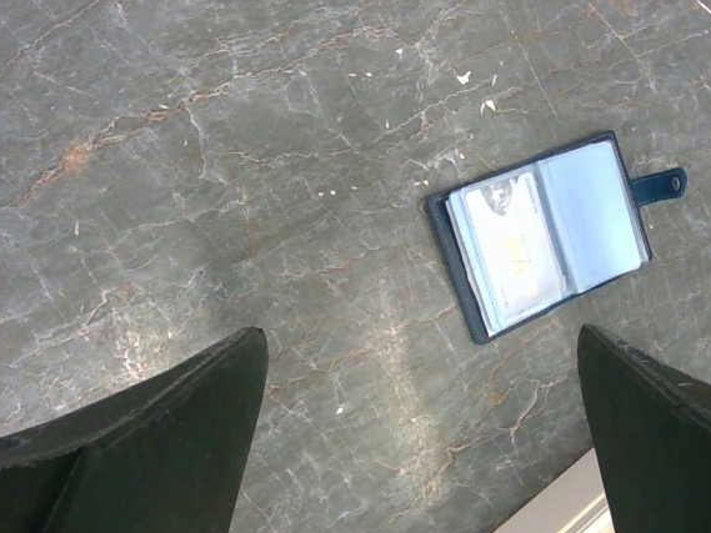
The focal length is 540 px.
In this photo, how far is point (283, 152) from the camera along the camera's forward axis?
0.324 metres

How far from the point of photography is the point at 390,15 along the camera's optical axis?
13.32 inches

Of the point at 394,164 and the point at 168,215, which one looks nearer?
the point at 168,215

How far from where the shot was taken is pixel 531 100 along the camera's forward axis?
1.192ft

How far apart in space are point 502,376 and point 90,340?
0.810 ft

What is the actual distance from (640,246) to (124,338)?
1.109 ft

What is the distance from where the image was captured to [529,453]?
0.363m

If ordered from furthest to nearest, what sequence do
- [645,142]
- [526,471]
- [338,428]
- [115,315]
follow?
[645,142], [526,471], [338,428], [115,315]

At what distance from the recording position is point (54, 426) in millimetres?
90

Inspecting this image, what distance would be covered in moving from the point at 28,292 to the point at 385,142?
0.209m

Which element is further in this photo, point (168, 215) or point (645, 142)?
point (645, 142)

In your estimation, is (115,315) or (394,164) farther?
(394,164)

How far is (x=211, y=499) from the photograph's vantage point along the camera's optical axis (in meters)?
0.115

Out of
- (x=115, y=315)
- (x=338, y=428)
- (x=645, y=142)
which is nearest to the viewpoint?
(x=115, y=315)

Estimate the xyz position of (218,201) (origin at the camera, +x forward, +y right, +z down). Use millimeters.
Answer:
(315, -76, -36)

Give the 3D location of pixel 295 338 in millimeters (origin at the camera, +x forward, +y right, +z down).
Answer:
(326, -34, 43)

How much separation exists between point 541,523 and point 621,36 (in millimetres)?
353

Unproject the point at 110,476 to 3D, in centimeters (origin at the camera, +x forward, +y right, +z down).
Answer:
(8.0, -3.4, 2.9)

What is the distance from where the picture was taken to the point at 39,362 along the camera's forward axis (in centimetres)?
29.6

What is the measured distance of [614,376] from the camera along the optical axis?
11.2cm

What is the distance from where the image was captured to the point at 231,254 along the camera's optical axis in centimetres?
31.8

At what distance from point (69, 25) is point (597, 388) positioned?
0.310m

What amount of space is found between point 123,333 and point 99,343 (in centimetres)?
1.2
